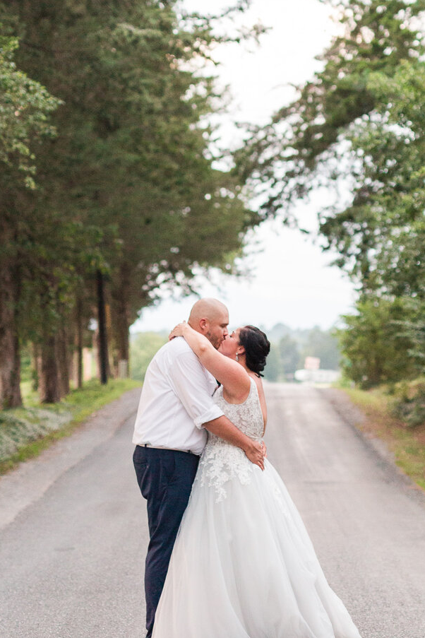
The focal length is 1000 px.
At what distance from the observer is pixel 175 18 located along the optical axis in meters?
17.9

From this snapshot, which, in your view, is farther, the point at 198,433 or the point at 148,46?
the point at 148,46

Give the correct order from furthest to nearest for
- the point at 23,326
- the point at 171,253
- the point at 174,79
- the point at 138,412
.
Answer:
the point at 171,253, the point at 23,326, the point at 174,79, the point at 138,412

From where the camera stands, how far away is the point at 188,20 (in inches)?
776

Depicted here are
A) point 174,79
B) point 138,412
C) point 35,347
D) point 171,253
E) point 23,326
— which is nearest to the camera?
point 138,412

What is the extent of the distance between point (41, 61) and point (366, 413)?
13519 millimetres

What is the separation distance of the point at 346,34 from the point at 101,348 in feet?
56.9

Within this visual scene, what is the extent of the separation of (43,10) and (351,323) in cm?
1682

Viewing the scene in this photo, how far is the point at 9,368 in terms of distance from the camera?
2393cm

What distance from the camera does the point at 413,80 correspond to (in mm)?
15040

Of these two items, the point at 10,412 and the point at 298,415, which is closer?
the point at 10,412

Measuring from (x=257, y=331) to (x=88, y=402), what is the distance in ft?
75.3

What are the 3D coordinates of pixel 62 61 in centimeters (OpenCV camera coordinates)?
(-283, -485, 1866)

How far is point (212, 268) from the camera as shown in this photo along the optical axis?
147ft

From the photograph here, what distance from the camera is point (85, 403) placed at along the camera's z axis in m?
28.7

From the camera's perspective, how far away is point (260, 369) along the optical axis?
6615mm

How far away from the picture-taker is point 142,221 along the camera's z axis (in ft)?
101

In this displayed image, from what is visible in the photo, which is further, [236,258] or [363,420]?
[236,258]

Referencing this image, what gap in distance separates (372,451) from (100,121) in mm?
8868

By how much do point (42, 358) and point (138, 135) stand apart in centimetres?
1106

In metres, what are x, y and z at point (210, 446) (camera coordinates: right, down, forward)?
(-0.01, 0.81, 6.53)

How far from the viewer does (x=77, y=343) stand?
45.1 meters

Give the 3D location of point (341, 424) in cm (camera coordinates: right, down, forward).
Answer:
(313, 255, 2450)
